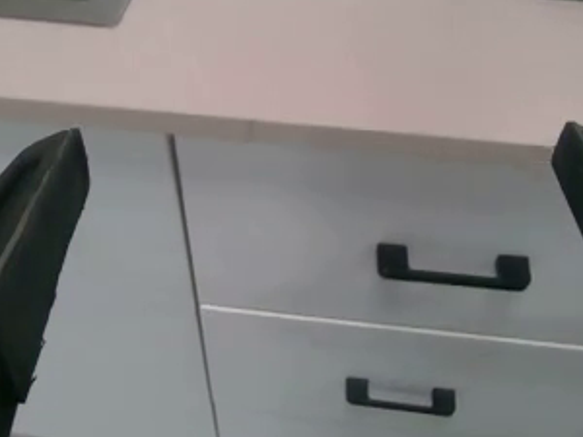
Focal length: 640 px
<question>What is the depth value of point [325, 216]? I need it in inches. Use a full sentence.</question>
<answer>Relative to the camera, point [325, 216] sits at a depth of 15.1 in.</answer>
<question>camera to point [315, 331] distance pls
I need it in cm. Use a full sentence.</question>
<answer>The depth of point [315, 331] is 51.7 cm.</answer>
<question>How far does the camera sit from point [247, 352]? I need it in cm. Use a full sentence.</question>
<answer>Point [247, 352] appears at a camera distance of 56.2 cm.</answer>
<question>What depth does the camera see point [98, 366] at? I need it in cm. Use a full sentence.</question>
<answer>Measured from the camera, point [98, 366] is 62.1 cm away.</answer>
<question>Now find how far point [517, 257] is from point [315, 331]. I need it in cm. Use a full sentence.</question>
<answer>As the crow flies, point [315, 331] to point [517, 257] is 17.9 cm.</answer>
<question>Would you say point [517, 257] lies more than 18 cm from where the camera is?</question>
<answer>Yep</answer>
